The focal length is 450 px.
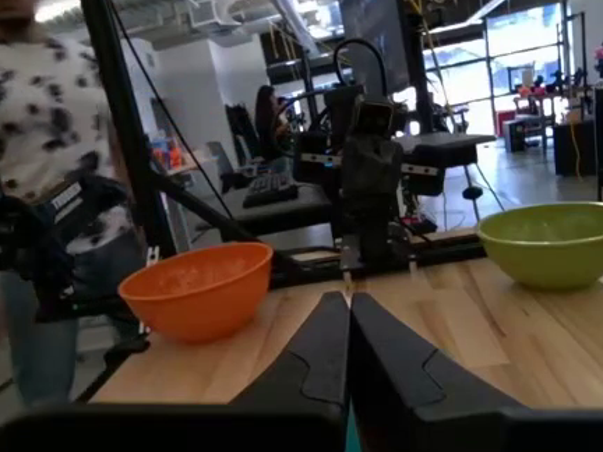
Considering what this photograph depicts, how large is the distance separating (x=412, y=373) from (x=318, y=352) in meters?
0.015

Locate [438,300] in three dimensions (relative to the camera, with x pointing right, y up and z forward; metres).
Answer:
(0.182, -0.099, 0.601)

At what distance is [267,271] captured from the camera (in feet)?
2.032

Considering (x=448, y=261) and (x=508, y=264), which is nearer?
(x=508, y=264)

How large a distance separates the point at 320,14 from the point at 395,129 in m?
4.379

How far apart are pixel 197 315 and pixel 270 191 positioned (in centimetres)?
71.1

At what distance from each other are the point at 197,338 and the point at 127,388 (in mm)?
103

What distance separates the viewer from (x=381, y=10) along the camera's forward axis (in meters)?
1.130

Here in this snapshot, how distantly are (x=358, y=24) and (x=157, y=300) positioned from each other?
1.100m

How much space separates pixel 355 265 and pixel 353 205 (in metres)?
0.097

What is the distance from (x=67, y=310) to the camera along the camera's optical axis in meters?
0.809

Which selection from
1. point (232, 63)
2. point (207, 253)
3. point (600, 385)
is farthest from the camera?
point (232, 63)

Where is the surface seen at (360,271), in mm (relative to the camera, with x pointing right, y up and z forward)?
(96, -73, 734)

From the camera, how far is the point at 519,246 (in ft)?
1.732

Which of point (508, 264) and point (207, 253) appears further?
point (207, 253)

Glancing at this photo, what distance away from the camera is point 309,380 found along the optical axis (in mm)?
65

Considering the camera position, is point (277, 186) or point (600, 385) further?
point (277, 186)

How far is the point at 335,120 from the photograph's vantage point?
61.8 cm

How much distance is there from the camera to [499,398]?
0.061 m

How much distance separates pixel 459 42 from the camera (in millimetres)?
4644

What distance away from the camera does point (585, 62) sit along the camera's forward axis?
14.812ft

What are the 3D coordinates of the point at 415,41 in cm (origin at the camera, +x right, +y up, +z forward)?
(26.0, 42.2, 104.1)

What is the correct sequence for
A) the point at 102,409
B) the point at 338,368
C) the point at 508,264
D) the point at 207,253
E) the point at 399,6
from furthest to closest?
the point at 399,6 → the point at 207,253 → the point at 508,264 → the point at 338,368 → the point at 102,409
